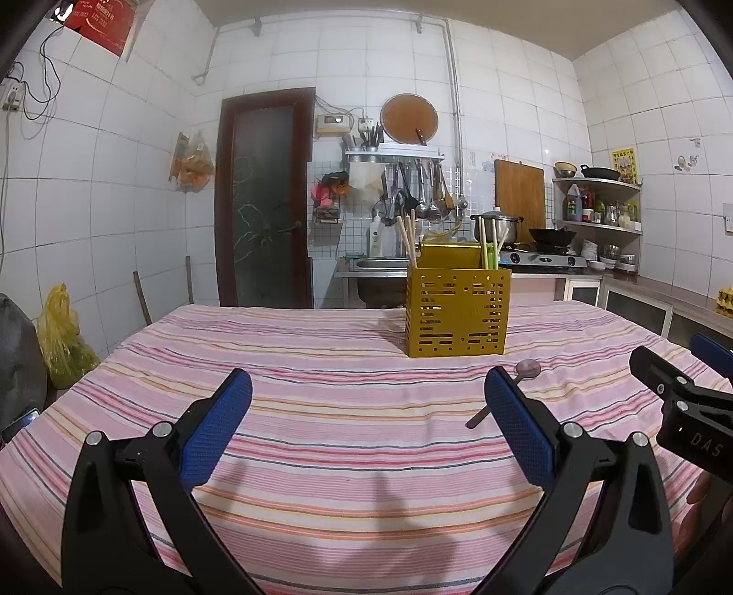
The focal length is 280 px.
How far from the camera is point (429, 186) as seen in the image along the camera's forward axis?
1.572m

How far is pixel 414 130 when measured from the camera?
1532 mm

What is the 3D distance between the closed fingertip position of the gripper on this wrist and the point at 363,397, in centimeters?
18.2

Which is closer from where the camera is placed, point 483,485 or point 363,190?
point 483,485

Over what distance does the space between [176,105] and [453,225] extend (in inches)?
77.66

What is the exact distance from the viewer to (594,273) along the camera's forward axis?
1.273m

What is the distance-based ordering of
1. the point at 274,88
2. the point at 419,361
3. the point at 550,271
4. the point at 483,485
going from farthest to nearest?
the point at 274,88, the point at 550,271, the point at 419,361, the point at 483,485

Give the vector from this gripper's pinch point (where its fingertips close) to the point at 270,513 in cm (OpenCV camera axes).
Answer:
(-6.4, 11.5, 0.9)

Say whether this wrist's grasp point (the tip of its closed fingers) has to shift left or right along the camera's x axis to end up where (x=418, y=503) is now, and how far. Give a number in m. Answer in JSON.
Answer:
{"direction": "right", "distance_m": 0.037}

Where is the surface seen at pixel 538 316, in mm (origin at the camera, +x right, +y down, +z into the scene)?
(371, 54, 527)

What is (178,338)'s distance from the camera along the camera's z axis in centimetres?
40.0

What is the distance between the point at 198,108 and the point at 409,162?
1.520 metres

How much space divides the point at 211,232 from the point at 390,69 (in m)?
1.607

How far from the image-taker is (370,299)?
1.295 m

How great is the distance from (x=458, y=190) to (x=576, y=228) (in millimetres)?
1015

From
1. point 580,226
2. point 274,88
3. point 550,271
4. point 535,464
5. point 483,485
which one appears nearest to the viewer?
point 535,464

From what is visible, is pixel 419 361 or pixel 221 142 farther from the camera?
pixel 221 142

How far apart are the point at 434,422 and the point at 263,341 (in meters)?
0.296

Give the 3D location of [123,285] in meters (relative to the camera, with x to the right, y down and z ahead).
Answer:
(-1.180, -0.030, 0.999)

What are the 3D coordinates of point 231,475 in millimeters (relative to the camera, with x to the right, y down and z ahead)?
(-105, 143, 168)

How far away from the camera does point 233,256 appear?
168.2 cm

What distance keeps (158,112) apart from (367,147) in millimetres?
1309

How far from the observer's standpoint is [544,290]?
4.198ft

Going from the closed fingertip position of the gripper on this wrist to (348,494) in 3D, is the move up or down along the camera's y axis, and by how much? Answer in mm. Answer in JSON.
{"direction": "down", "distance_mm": 110}

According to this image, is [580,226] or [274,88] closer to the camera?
[274,88]

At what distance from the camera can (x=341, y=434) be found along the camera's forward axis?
234mm

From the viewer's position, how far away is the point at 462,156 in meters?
1.545
